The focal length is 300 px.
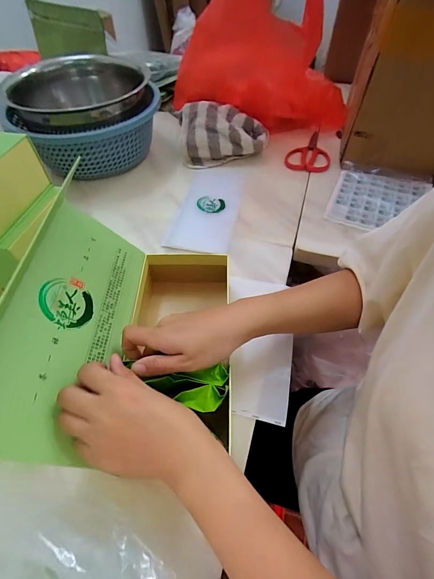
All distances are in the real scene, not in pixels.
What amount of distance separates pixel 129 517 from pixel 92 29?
86.3cm

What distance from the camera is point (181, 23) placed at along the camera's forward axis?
1.194 metres

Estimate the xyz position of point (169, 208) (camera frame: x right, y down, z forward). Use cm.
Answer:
(-9.4, -16.0, 59.3)

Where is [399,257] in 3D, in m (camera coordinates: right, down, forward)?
(0.166, -0.029, 0.272)

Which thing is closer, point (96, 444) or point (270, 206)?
point (96, 444)

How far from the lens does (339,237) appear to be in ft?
1.673

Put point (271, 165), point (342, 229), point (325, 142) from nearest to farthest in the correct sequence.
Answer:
point (342, 229), point (271, 165), point (325, 142)

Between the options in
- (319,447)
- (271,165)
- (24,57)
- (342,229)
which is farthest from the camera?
(24,57)

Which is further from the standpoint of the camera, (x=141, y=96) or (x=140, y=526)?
(x=141, y=96)

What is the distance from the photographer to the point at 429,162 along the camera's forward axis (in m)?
0.577

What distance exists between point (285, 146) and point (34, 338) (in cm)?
67.3

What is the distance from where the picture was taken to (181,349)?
28.9 cm

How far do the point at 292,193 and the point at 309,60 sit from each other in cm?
27.3

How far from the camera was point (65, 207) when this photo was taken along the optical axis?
34.2cm

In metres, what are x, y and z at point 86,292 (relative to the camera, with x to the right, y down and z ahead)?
(-0.140, 0.003, 0.323)

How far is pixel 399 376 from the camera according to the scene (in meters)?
0.253

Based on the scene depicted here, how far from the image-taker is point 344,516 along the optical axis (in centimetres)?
34.3

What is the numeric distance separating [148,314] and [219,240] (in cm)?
17.5

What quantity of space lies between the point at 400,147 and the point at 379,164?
0.150ft

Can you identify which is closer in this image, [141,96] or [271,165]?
[141,96]

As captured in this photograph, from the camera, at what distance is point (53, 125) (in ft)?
1.819

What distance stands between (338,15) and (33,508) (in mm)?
1181

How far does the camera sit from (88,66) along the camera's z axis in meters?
0.650
